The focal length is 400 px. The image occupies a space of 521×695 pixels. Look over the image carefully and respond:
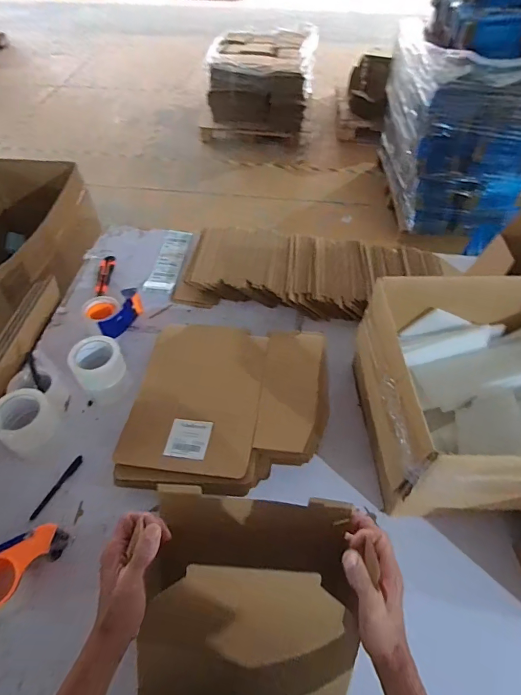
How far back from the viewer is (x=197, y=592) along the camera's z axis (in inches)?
17.28

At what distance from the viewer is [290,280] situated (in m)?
1.135

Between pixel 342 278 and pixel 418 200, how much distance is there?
176.5 centimetres

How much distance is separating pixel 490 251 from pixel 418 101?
1.708 metres

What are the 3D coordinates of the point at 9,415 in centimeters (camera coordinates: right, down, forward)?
(-50.1, 13.6, 79.7)

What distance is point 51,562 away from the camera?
739 mm

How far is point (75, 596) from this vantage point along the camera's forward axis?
72.4 centimetres

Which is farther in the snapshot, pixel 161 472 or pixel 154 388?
pixel 154 388

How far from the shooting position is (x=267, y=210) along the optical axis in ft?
8.740

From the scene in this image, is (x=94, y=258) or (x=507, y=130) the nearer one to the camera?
(x=94, y=258)

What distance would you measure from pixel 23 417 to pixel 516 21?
2739 millimetres

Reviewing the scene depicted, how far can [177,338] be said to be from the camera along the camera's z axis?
3.017ft

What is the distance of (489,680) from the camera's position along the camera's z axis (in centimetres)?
100.3

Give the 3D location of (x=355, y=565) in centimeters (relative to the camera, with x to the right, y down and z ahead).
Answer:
(10.6, 24.2, 44.1)

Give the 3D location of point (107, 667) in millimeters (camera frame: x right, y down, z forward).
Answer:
(-158, 329, 410)

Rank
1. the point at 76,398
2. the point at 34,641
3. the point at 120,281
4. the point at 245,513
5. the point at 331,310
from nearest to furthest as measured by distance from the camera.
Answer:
the point at 245,513, the point at 34,641, the point at 76,398, the point at 331,310, the point at 120,281

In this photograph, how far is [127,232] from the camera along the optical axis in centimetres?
141.0

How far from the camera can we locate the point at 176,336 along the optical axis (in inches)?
36.36

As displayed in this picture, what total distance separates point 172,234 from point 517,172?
82.04 inches

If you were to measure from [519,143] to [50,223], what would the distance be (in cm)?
240.5

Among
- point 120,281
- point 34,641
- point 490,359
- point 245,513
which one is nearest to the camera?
point 245,513

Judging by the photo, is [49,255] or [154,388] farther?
[49,255]

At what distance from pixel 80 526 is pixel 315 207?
2.140 meters
